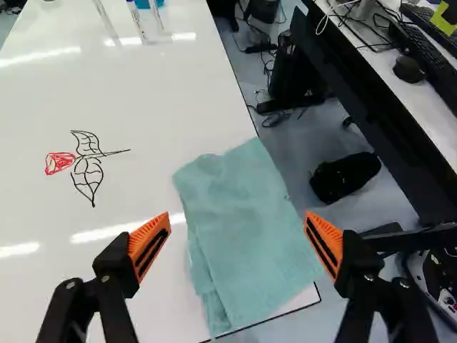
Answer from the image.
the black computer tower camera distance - 1192 millimeters.
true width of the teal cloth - 167 millimeters.
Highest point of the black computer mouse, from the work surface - 32 millimeters.
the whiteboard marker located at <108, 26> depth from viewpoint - 422 millimeters.
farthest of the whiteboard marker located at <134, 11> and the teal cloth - The whiteboard marker.
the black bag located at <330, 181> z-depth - 972 millimeters.
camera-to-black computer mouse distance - 421 millimeters.
